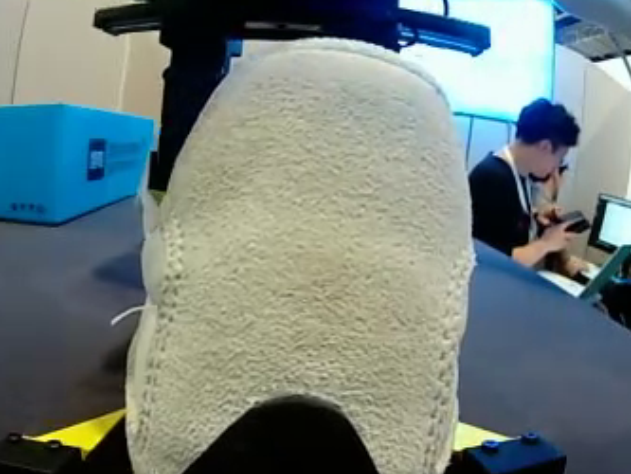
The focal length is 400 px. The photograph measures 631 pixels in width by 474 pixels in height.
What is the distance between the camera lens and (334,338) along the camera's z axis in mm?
74

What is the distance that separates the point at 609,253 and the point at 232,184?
109.02 inches

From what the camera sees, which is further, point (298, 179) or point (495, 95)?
point (495, 95)

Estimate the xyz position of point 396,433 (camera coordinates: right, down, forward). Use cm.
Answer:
(1.7, 3.8, 7.1)

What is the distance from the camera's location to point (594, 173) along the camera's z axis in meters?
2.144

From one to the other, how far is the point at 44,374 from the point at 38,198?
1.054ft

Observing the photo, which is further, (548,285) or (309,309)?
(548,285)

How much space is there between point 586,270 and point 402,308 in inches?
80.58

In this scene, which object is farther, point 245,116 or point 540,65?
point 540,65

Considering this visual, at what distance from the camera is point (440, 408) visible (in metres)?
0.075

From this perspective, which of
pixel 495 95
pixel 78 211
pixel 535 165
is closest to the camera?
pixel 78 211

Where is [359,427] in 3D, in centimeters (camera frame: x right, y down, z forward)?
(0.9, 3.6, 6.9)

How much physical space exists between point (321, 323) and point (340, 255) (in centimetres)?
1.4

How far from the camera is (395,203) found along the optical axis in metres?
0.080

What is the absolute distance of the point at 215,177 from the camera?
0.261 ft

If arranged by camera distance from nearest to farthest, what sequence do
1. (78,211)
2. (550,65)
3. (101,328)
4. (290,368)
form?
(290,368) < (101,328) < (78,211) < (550,65)

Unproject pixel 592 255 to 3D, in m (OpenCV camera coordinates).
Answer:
(1.889, 0.083, 2.252)

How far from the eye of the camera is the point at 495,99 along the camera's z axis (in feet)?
5.406

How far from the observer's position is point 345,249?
77 mm

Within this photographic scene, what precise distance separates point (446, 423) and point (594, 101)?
2817mm

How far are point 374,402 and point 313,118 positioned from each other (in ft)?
0.189

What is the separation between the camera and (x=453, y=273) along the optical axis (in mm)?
81

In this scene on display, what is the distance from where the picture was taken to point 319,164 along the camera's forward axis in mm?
80
